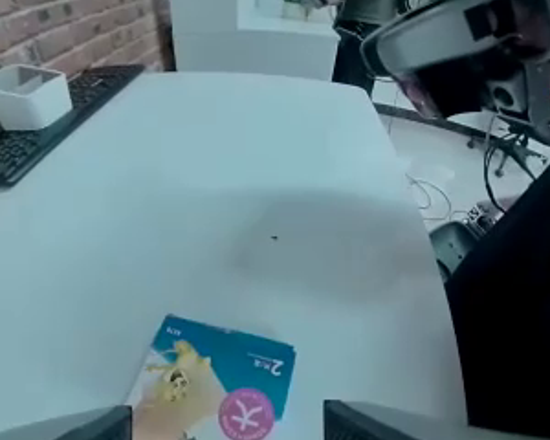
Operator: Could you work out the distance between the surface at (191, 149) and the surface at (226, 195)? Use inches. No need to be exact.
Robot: 4 inches.
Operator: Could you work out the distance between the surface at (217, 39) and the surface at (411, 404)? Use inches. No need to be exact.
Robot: 46 inches.
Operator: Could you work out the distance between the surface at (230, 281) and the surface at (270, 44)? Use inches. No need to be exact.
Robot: 41 inches.
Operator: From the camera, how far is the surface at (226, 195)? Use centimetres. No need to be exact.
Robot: 29 centimetres.
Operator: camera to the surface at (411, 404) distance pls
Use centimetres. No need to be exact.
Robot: 16 centimetres.
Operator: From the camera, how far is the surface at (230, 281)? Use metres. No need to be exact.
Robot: 0.21 metres.
